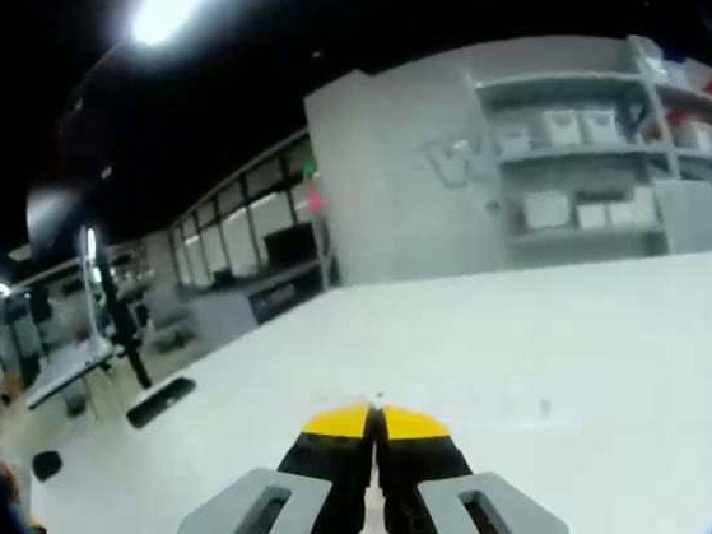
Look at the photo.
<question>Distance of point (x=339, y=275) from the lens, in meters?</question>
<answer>2.770 m</answer>
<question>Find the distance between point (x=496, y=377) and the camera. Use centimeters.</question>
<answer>29.2 cm</answer>
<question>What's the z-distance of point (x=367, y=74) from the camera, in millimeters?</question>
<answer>2333 mm</answer>
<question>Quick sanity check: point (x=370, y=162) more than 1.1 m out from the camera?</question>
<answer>Yes</answer>
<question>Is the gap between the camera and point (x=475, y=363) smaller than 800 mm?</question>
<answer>Yes</answer>
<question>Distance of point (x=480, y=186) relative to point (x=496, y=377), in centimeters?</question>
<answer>225.0 cm</answer>
